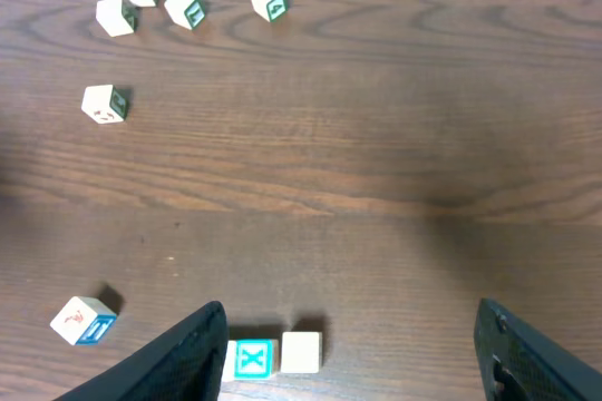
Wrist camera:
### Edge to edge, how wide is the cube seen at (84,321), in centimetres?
4.3 cm.

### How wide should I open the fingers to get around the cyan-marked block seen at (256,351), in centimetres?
3.3 cm.

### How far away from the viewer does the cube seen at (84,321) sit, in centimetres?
31.2 cm.

